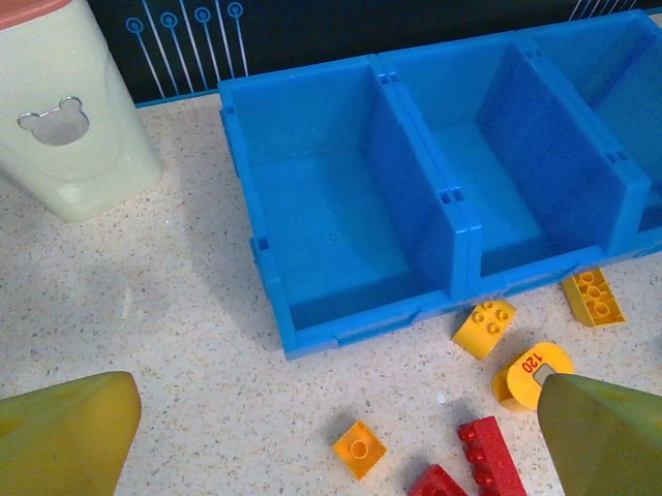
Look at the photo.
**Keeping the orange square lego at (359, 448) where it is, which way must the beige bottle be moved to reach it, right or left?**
Right.

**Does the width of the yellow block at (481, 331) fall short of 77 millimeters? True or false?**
True.

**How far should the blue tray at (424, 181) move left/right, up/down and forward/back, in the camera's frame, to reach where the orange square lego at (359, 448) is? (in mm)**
53 millimeters to the left; 210 millimeters down; 12 millimeters back.

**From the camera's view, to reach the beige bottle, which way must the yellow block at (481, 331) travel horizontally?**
Left.

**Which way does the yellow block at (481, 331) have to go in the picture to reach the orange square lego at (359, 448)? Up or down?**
Down.

